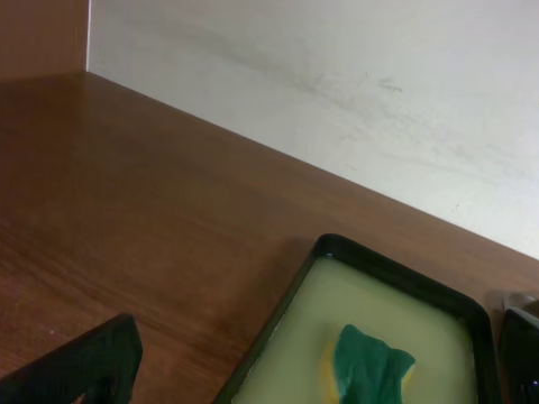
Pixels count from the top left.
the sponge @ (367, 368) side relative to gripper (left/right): right
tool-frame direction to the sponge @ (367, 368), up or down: down
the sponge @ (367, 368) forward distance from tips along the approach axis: 5.3 in
